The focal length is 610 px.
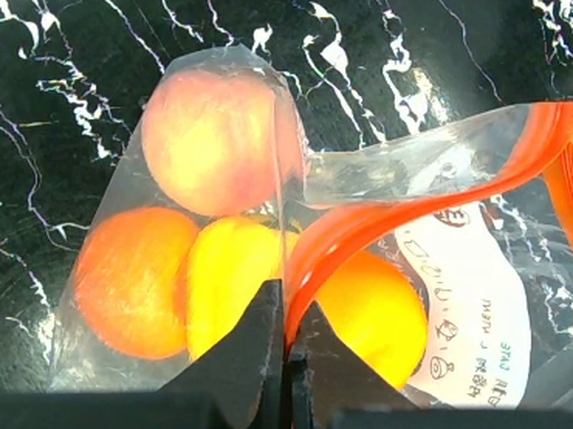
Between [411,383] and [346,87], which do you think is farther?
[346,87]

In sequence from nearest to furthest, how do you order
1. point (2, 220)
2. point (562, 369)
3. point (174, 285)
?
point (174, 285) → point (2, 220) → point (562, 369)

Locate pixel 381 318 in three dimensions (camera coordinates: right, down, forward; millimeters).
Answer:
(40, 43, 251)

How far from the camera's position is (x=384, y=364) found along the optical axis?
9.96 inches

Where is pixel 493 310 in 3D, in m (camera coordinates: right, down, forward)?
(0.084, 0.039, 0.242)

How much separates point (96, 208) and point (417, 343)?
206 millimetres

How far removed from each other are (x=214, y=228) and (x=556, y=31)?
277mm

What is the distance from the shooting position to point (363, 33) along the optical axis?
15.19 inches

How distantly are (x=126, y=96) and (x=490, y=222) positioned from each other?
9.80 inches

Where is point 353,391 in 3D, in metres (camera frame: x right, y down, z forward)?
(0.009, 0.024, 0.081)

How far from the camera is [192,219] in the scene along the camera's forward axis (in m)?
0.315

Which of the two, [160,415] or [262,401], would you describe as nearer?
[160,415]

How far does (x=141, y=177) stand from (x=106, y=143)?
0.110 ft

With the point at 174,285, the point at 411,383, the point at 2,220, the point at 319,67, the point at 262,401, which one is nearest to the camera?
the point at 262,401

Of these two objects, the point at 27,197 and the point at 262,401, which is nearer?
the point at 262,401

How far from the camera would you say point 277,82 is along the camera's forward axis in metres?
0.365

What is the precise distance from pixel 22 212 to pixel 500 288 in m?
0.267

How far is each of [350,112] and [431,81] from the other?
2.32 inches

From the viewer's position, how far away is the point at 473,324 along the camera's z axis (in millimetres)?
247

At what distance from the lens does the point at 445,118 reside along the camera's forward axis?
1.302 feet

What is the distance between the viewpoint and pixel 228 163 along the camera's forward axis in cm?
30.2

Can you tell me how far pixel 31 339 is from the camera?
0.356 metres

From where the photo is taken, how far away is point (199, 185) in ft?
1.000
